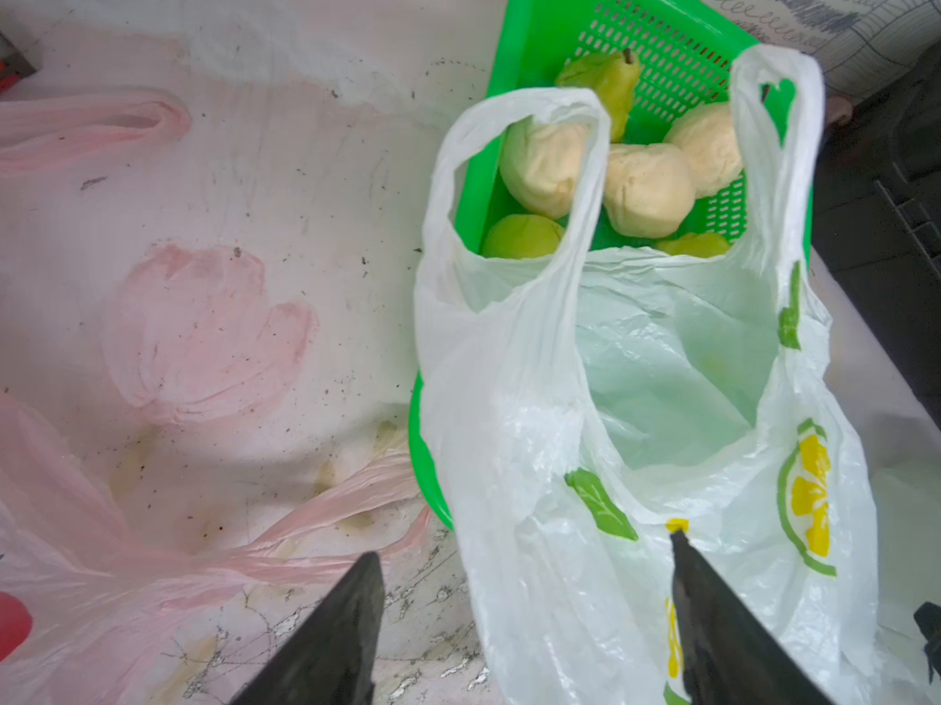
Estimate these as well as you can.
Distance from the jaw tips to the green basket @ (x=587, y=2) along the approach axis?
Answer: 12.9 inches
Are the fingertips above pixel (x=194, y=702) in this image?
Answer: Yes
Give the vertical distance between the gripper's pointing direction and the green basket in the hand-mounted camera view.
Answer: Up by 5.6 inches
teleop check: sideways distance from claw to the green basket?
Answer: Right by 1.7 inches
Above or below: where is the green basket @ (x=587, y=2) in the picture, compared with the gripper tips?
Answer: Above
